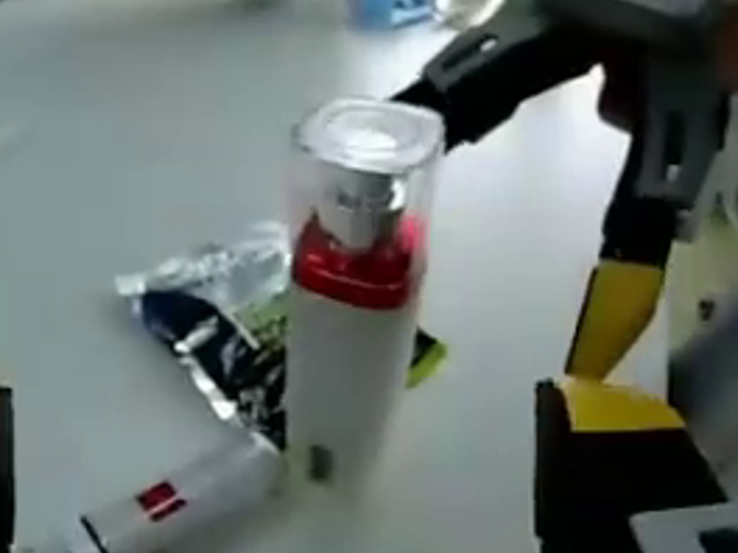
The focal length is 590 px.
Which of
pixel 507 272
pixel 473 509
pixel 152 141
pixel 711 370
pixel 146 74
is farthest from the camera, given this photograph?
pixel 146 74

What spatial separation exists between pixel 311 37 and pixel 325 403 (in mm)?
680

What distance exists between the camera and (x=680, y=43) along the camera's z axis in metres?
0.177

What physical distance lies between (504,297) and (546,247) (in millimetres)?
69

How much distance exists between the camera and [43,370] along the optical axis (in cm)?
27.7

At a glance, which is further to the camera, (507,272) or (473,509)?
(507,272)

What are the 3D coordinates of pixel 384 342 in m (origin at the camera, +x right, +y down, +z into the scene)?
(0.005, 0.020, 0.180)

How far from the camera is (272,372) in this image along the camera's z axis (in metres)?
0.295

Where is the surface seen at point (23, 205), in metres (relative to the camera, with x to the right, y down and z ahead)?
(-0.258, -0.045, 0.389)

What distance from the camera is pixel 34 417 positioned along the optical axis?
0.827ft

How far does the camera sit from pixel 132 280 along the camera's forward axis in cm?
33.4

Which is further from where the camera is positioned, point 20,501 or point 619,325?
point 20,501

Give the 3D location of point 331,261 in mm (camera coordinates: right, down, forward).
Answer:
(-11, -4, 169)

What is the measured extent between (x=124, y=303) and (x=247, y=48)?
0.504 m

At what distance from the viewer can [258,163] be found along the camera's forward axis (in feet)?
1.547

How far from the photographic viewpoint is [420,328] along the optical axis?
33.6 cm

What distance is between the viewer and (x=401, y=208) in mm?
163

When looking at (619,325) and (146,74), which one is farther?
(146,74)

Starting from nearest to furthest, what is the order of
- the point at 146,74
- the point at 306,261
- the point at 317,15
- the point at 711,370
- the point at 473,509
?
the point at 306,261 → the point at 473,509 → the point at 711,370 → the point at 146,74 → the point at 317,15

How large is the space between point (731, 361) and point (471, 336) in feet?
0.507

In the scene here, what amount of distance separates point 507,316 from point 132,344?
0.698 feet

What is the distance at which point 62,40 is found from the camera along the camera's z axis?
0.713 m

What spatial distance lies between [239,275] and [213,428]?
4.43 inches
